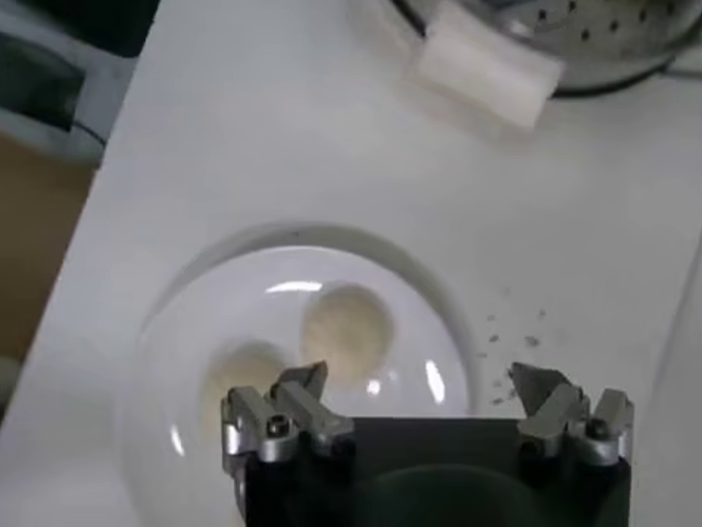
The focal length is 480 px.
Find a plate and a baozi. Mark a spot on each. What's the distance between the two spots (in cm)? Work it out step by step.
Plate: pixel (171, 354), depth: about 42.0 cm
Baozi: pixel (351, 327), depth: about 44.6 cm
Offset across the image: about 15.6 cm
Depth offset = 44.6 - 42.0 = 2.6 cm
Distance = sqrt(offset across the image^2 + depth offset^2) = sqrt(15.6^2 + 2.6^2) = 15.8 cm
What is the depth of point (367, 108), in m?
0.453
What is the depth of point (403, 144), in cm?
45.7
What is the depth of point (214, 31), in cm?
43.7
